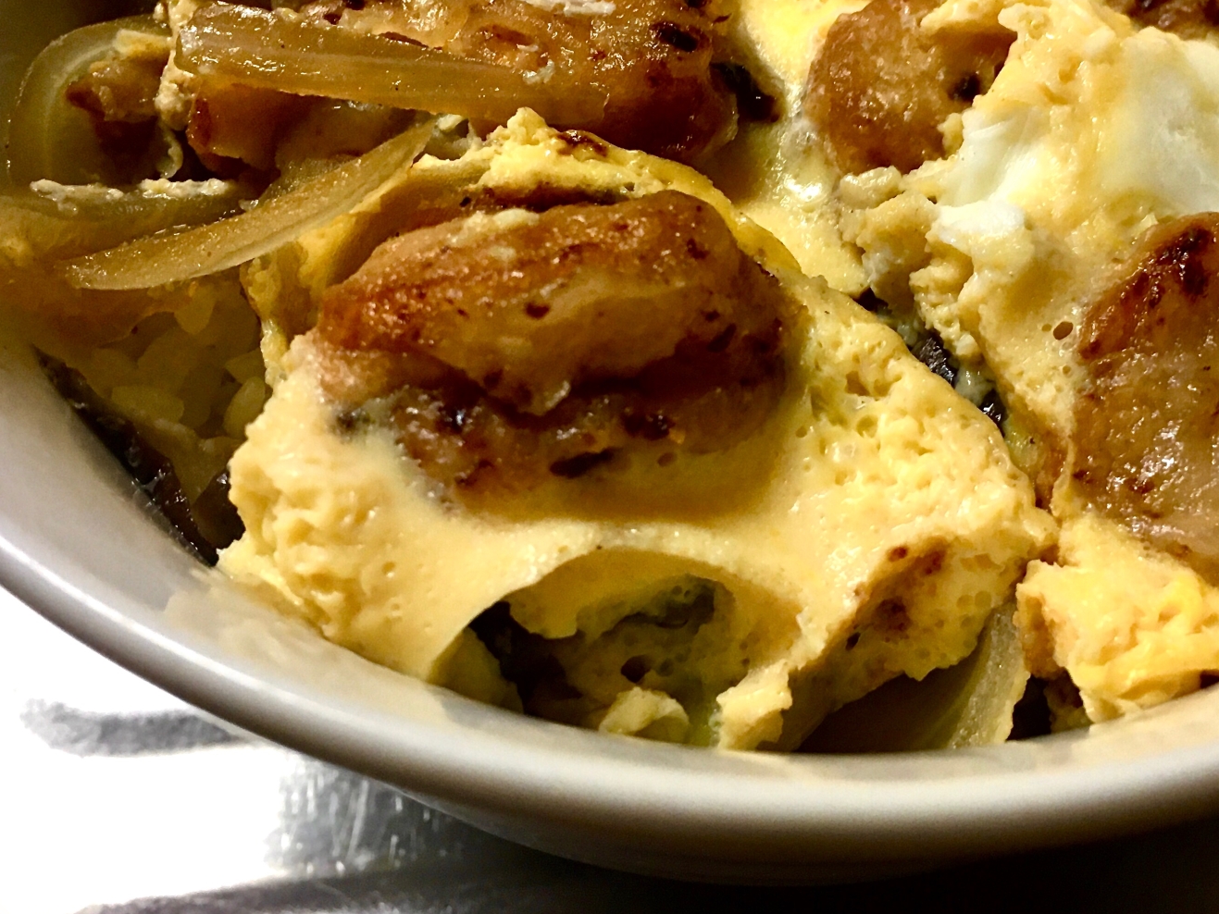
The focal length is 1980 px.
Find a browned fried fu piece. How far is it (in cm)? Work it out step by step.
Location: (559, 337)
Opposite edges: (326, 355), (781, 322)
Apparent size = √((781 - 326)² + (355 - 322)²) = 456 px
Physical size ≈ 3.9 cm
Depth = focal length × physical size / apparent size = 1980 × 3.9 / 456 = 16.9 cm
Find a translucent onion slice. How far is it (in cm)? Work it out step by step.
Location: (366, 68)
Opposite edges: (178, 31), (600, 113)
Apparent size = √((600 - 178)² + (113 - 31)²) = 430 px
Physical size ≈ 4.1 cm
Depth = focal length × physical size / apparent size = 1980 × 4.1 / 430 = 18.9 cm
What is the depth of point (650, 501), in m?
0.172
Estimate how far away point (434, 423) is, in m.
0.168
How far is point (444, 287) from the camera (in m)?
0.167
